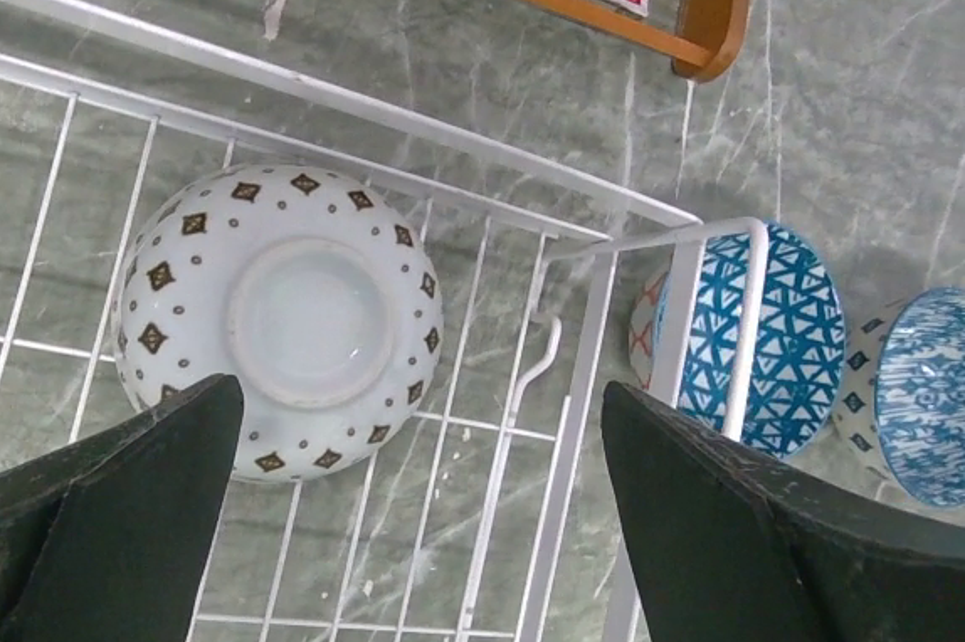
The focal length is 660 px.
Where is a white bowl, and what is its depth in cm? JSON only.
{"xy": [279, 278], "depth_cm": 18.6}
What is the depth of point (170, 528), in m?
0.113
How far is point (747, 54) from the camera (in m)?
0.378
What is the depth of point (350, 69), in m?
0.298
